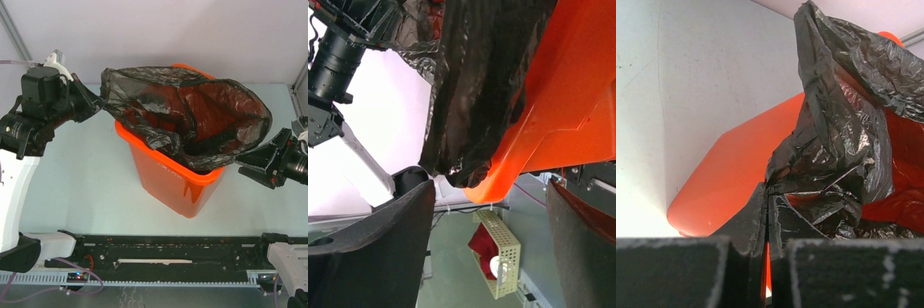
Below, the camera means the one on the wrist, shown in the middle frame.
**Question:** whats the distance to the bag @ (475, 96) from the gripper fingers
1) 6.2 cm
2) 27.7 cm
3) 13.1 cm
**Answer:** 1)

